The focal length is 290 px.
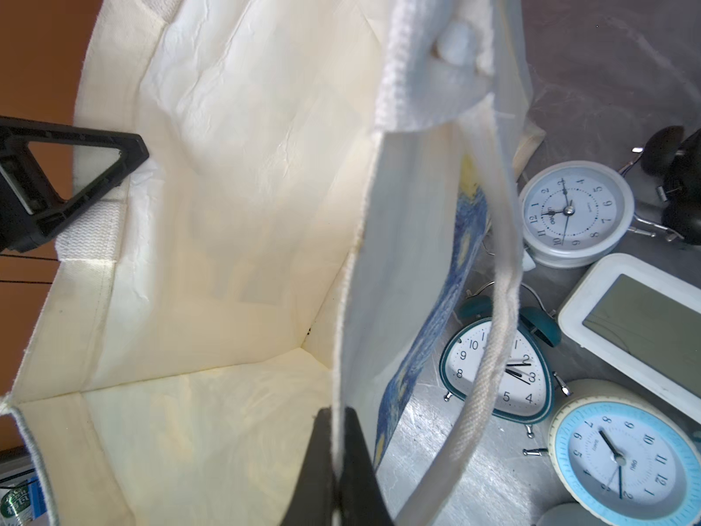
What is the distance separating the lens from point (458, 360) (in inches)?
10.95

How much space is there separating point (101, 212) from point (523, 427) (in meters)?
0.382

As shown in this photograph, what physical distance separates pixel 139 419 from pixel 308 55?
0.279 m

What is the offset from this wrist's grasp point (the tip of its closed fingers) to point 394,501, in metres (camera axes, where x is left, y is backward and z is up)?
(-0.052, -0.241, -0.200)

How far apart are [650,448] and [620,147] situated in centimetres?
22.8

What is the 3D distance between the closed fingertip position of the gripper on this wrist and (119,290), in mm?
190

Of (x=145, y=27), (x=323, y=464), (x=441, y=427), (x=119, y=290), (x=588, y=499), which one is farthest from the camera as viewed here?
(x=441, y=427)

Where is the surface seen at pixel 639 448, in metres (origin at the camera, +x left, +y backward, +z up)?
(-0.202, -0.218, -0.121)

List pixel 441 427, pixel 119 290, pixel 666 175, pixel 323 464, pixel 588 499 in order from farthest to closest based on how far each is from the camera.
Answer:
pixel 441 427 > pixel 666 175 > pixel 588 499 > pixel 119 290 > pixel 323 464

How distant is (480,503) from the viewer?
298mm

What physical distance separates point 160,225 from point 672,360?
37.3cm

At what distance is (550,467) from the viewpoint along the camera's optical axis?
0.275m

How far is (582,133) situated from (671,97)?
0.062 metres

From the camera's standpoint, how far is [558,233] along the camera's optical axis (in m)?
0.251

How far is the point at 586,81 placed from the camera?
0.293 meters

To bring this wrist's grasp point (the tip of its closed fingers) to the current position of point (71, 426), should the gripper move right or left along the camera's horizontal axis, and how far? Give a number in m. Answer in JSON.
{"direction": "left", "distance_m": 0.172}

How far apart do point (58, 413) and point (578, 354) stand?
397mm

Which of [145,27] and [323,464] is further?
[145,27]

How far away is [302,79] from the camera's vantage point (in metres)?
0.229

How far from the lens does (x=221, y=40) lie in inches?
7.41

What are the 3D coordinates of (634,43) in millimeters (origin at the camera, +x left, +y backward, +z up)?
(-261, -279, 188)

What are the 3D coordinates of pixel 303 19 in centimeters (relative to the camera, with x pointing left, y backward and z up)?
(3.3, -19.9, 15.7)

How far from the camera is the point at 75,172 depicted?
176mm

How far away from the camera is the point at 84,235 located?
179mm

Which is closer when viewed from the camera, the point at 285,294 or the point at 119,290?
the point at 119,290

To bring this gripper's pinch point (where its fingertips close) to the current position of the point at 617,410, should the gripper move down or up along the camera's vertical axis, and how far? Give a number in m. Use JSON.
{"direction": "down", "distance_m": 0.048}

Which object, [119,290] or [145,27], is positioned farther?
[119,290]
